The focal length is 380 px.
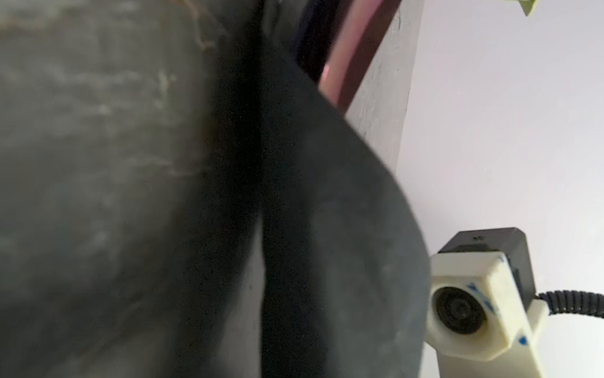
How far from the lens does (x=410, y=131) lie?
24.21 inches

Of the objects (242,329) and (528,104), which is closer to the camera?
(242,329)

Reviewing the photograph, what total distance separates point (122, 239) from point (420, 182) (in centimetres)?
60.1

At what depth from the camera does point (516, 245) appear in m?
0.131

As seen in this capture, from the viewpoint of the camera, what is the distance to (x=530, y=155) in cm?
57.1

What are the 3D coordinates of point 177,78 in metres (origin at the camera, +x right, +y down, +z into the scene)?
(-0.018, -0.015, 0.062)

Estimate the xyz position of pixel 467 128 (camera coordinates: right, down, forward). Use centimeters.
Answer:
(26.1, -8.6, 59.4)

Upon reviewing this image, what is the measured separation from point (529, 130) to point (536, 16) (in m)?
0.154

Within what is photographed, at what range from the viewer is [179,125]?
63mm

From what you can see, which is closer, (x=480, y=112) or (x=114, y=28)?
(x=114, y=28)

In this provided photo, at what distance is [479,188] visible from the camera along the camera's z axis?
592mm

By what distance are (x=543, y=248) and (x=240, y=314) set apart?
2.032ft

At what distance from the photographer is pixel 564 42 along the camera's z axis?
558 millimetres

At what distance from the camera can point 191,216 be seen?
7.0 cm

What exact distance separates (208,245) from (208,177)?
0.042ft

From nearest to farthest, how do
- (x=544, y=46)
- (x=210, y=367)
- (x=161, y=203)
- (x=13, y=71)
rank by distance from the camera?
(x=13, y=71) → (x=161, y=203) → (x=210, y=367) → (x=544, y=46)

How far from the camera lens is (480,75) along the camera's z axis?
0.588m

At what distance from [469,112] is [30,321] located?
0.634 metres

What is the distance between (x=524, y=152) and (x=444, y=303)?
535 mm

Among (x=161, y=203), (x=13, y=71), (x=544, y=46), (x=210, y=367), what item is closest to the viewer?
(x=13, y=71)

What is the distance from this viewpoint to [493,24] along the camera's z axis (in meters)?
0.583

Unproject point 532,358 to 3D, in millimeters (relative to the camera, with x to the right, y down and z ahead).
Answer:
(81, 56, 124)
